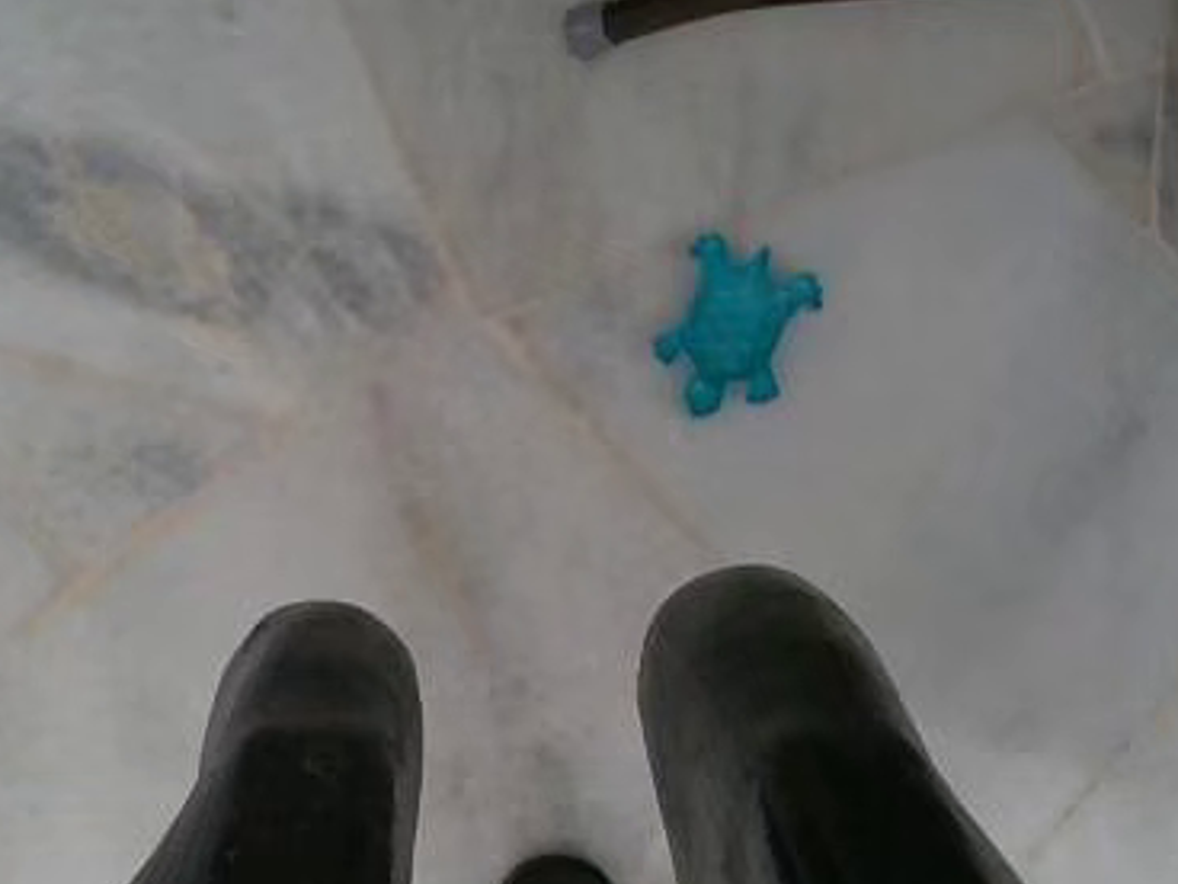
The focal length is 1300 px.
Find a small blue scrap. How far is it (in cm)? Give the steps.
Location: (741, 312)
Edges: (706, 413), (766, 248)
Apparent size = √((766 − 706)² + (413 − 248)²) = 176 px
Real size ≈ 9.0 cm
Depth = focal length × real size ÷ apparent size = 1300 × 9.0 ÷ 176 = 66.5 cm
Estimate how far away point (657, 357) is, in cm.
65.7
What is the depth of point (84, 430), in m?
0.666
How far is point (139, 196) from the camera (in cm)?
67.7
